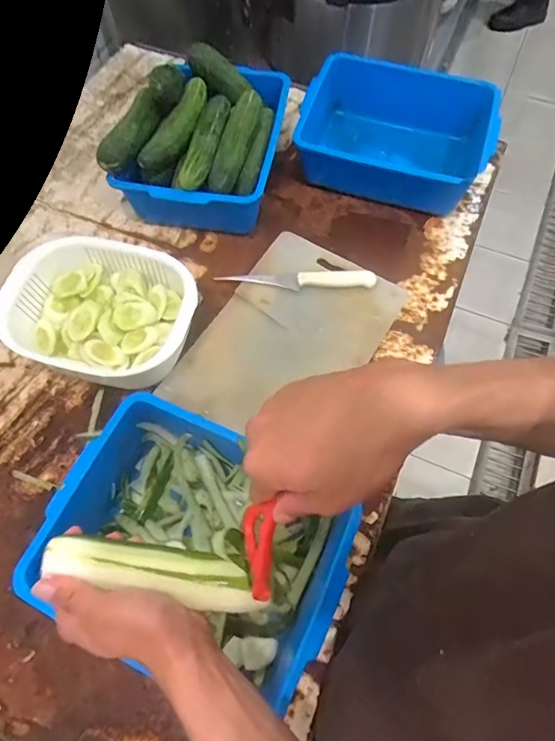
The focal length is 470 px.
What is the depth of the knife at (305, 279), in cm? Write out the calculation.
Opposite edges: (216, 281), (377, 277)
Physical size across the view: about 24.5 cm
Size in pixels = sqrt((377 - 216)^2 + (281 - 277)^2) = 161 px
Depth = focal length * physical size / size in pixels = 470 * 24.5 / 161 = 71.5 cm
